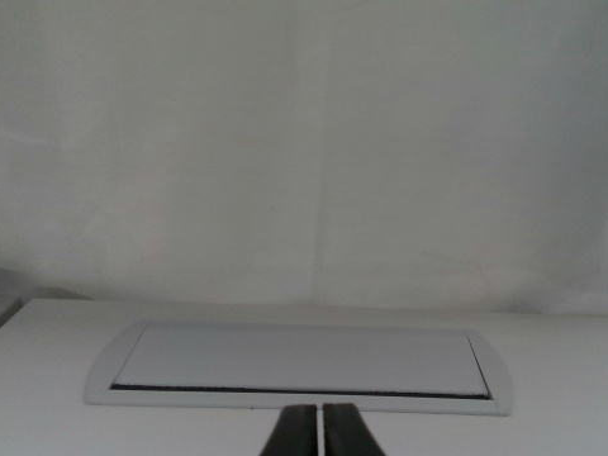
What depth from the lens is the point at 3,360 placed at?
49.6cm

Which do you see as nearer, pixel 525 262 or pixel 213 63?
pixel 213 63

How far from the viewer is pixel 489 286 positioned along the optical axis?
568 mm

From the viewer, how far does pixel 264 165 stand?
0.524m

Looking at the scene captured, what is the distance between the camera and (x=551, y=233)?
0.539 metres

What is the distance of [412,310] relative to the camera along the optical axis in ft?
1.896

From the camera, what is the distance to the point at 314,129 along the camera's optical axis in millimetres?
505

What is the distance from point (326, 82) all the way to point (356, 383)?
251 millimetres

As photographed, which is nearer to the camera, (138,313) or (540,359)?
(540,359)

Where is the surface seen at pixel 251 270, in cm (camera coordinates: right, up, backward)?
(-5.2, -4.2, -57.5)

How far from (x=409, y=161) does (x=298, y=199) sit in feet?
0.357

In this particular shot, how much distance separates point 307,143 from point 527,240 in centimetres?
23.3

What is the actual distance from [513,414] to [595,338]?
0.160 m

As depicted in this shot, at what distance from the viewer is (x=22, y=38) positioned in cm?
49.5

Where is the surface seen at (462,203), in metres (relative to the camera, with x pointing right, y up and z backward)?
(0.149, 0.023, -0.530)

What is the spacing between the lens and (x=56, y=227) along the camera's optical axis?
0.575 metres

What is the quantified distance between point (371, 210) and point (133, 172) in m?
0.222

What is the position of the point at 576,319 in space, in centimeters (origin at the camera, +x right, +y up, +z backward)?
(27.1, -9.1, -55.5)

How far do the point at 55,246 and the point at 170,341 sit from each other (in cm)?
16.2

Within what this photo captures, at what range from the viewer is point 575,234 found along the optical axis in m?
0.539

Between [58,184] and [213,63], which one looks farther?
[58,184]
